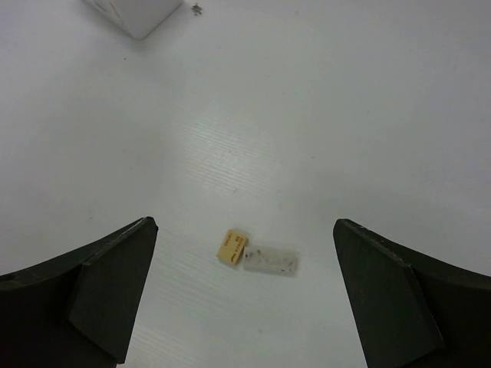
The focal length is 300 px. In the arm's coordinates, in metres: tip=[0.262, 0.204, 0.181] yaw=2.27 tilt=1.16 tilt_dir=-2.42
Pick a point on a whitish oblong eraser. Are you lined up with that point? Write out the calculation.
Whitish oblong eraser: at (270, 261)
Going straight down, the gripper lands at: (257, 251)
Offset right in the picture ≈ 0.014 m
Offset up in the picture ≈ -0.009 m
Picture right, in the arm's axes = (cos(yaw), sin(yaw)) = (cos(2.27), sin(2.27)) = (-0.644, 0.765)
Picture up, in the arm's axes = (-sin(yaw), cos(yaw)) = (-0.765, -0.644)
Move = offset right * picture right + offset up * picture up = 0.014 * (-0.644, 0.765) + (-0.009) * (-0.765, -0.644) = (-0.002, 0.017) m
Target = tip + move = (0.262, 0.204) + (-0.002, 0.017) = (0.260, 0.221) m
Length of the move = sqrt((-0.002)^2 + 0.017^2) = 0.017 m
Lined up (within 0.02 m)? 0.017 < 0.02, so yes
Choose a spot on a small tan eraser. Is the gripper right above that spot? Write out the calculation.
Small tan eraser: at (232, 247)
Going straight down, the gripper lands at: (257, 251)
Offset right in the picture ≈ -0.025 m
Offset up in the picture ≈ 0.005 m
Picture right, in the arm's axes = (cos(yaw), sin(yaw)) = (cos(2.27), sin(2.27)) = (-0.644, 0.765)
Picture up, in the arm's axes = (-sin(yaw), cos(yaw)) = (-0.765, -0.644)
Move = offset right * picture right + offset up * picture up = -0.025 * (-0.644, 0.765) + 0.005 * (-0.765, -0.644) = (0.012, -0.022) m
Target = tip + move = (0.262, 0.204) + (0.012, -0.022) = (0.274, 0.182) m
Length of the move = sqrt(0.012^2 + (-0.022)^2) = 0.025 m
Lined up (within 0.02 m)? 0.025 >= 0.02, so no
